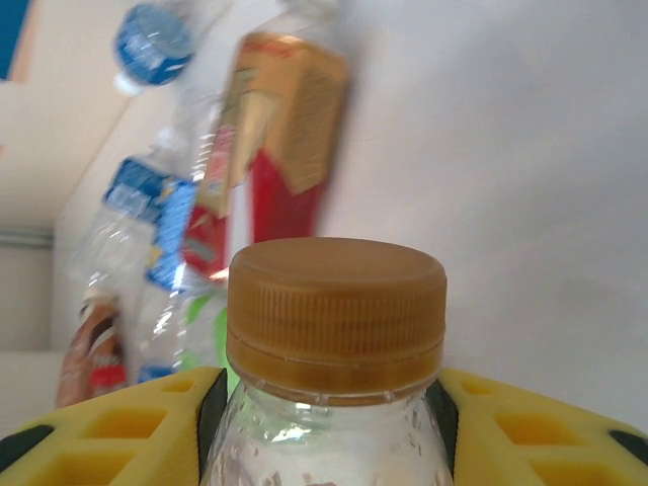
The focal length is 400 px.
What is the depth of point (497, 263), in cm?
17.0
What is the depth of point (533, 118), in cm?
16.6
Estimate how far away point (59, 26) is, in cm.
42.0
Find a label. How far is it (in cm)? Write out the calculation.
Pixel: (134, 192)
Edge pixels: (126, 215), (150, 168)
Apparent size = √((150 - 126)² + (215 - 168)²) = 53 px
Physical size ≈ 4.6 cm
Depth = focal length · physical size / apparent size = 400 · 4.6 / 53 = 34.7 cm
